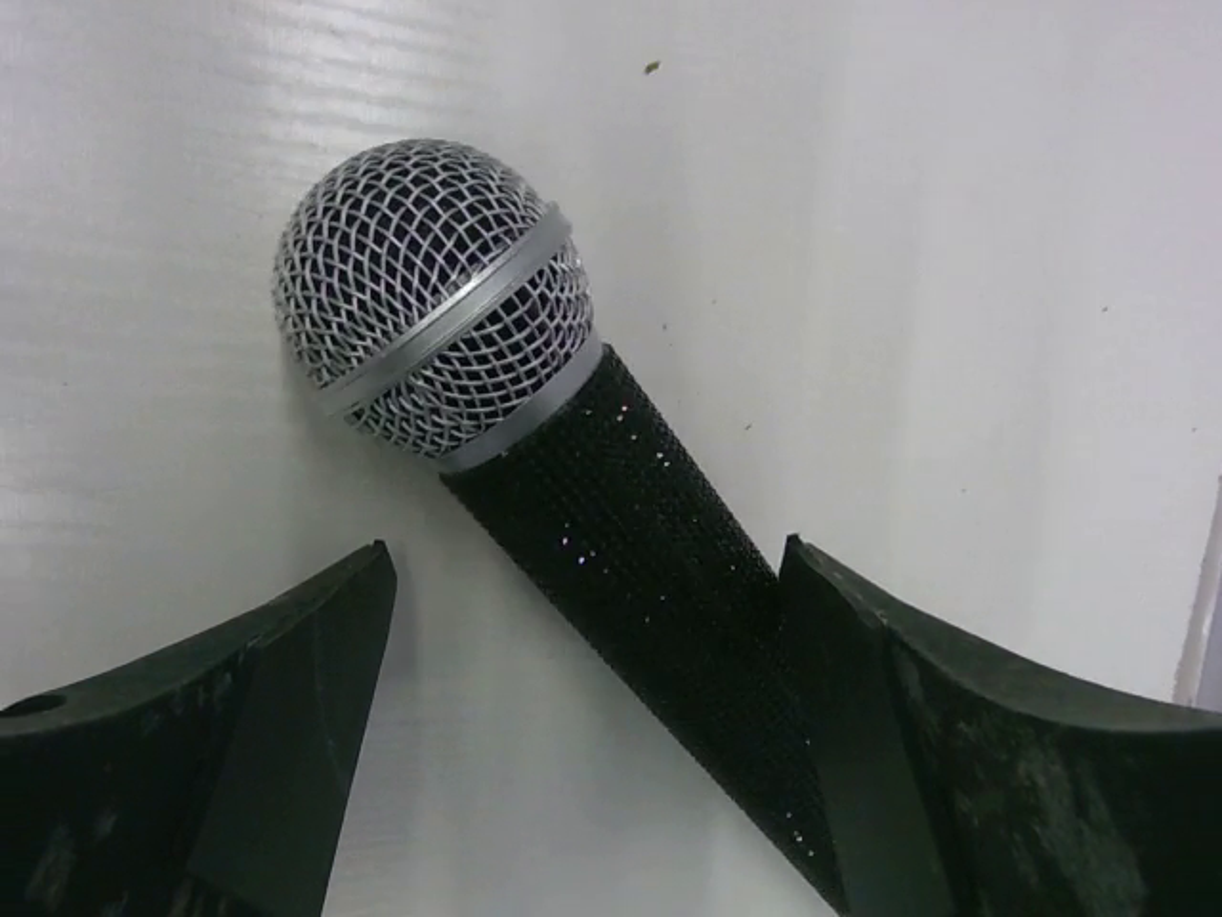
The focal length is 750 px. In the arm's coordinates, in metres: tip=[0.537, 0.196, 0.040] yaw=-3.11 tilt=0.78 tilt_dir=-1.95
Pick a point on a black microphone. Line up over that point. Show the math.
Black microphone: at (430, 291)
Spot straight below the gripper: (585, 561)
Gap right in the image: about -0.031 m
Gap up in the image: about 0.051 m
Image right, in the arm's axes = (cos(yaw), sin(yaw)) = (cos(-3.11), sin(-3.11)) = (-1.000, -0.032)
Image up, in the arm's axes = (-sin(yaw), cos(yaw)) = (0.032, -1.000)
Move = gap right * image right + gap up * image up = -0.031 * (-1.000, -0.032) + 0.051 * (0.032, -1.000) = (0.033, -0.050) m
New position = tip + move = (0.537, 0.196) + (0.033, -0.050) = (0.570, 0.146) m
Length of the move = sqrt(0.033^2 + (-0.050)^2) = 0.060 m
Lined up before moving (within 0.02 m)? 0.060 >= 0.02, so no
